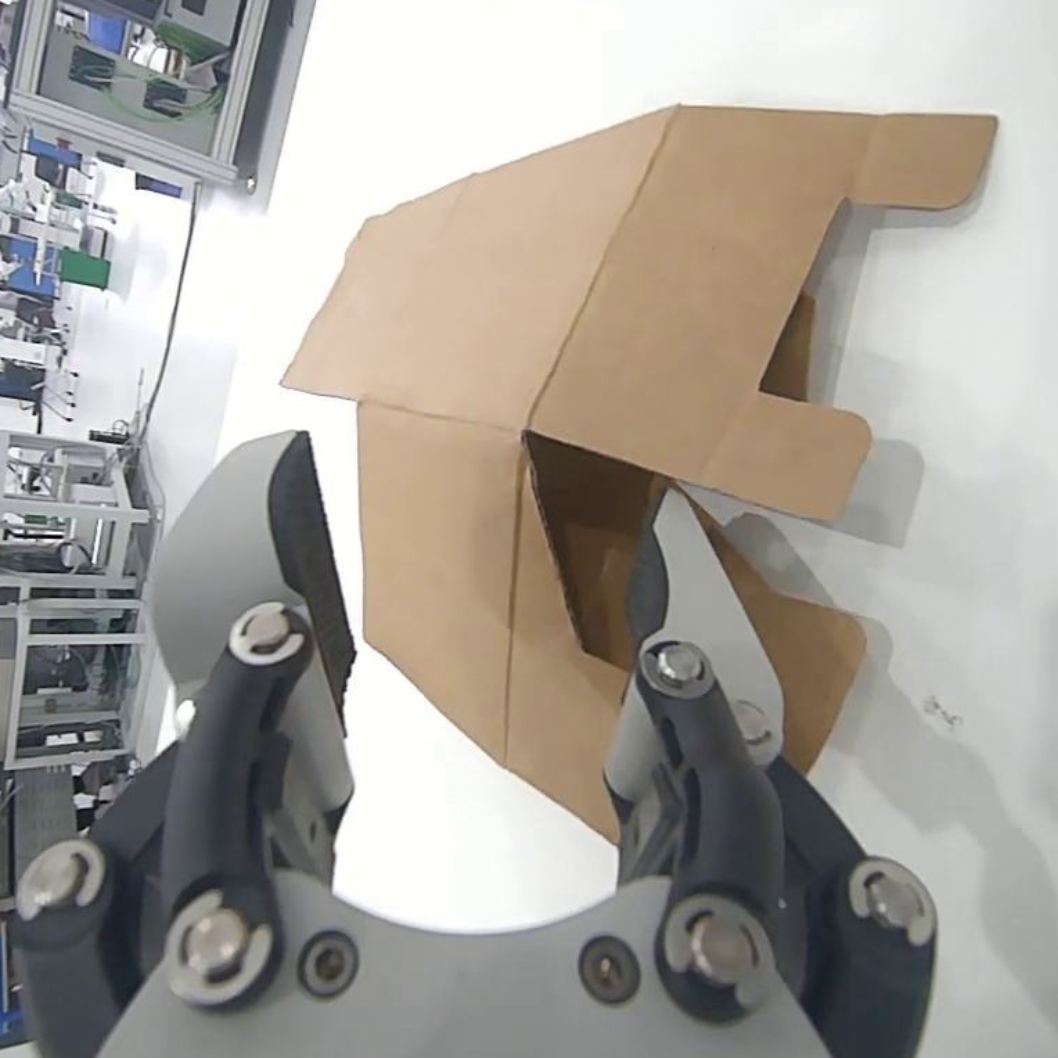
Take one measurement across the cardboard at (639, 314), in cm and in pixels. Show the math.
Real span ≈ 16.3 cm
Opposite edges: (395, 662), (783, 110)
Span in the image = sqrt((783 - 395)^2 + (662 - 110)^2) = 675 px
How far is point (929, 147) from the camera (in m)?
0.12
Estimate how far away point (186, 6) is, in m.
2.42
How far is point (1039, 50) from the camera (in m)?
0.10
